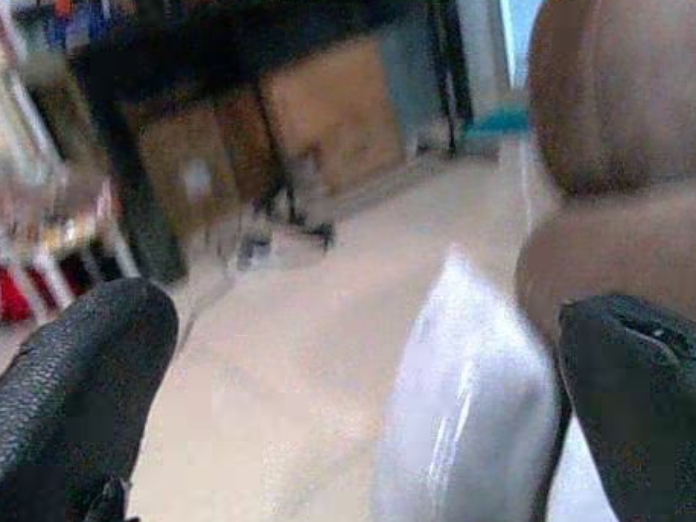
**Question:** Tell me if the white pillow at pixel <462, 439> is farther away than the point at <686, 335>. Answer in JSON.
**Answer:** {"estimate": true}

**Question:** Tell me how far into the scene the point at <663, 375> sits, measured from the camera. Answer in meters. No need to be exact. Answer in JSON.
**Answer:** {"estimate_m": 0.08}

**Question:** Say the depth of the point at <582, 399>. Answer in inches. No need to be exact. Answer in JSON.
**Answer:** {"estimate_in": 4}

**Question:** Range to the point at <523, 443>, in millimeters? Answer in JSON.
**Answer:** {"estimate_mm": 526}

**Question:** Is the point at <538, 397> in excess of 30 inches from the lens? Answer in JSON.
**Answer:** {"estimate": false}

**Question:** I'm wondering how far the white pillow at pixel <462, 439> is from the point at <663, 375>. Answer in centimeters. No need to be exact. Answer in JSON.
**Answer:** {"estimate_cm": 49}

